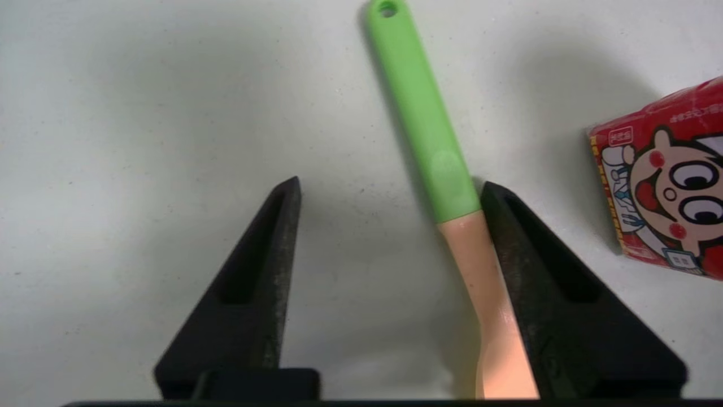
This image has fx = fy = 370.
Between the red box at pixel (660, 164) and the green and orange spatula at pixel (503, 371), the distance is 3.1 inches.
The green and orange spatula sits 4.9 inches from the camera.
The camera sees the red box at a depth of 3.8 inches.
